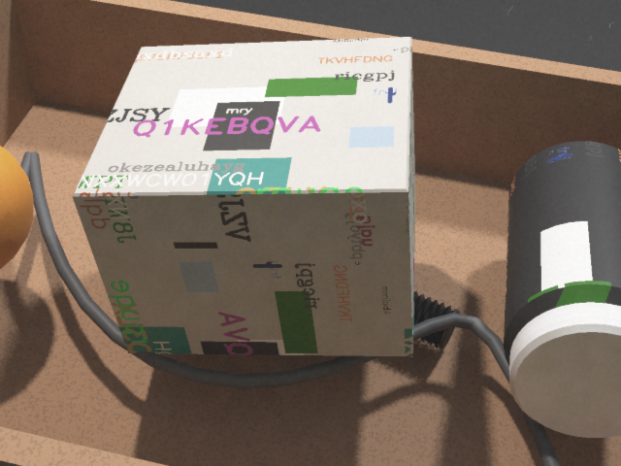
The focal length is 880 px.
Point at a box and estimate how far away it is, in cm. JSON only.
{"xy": [259, 199], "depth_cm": 29.1}
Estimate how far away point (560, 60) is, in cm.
55.5
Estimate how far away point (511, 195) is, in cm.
40.0
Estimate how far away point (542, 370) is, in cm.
31.5
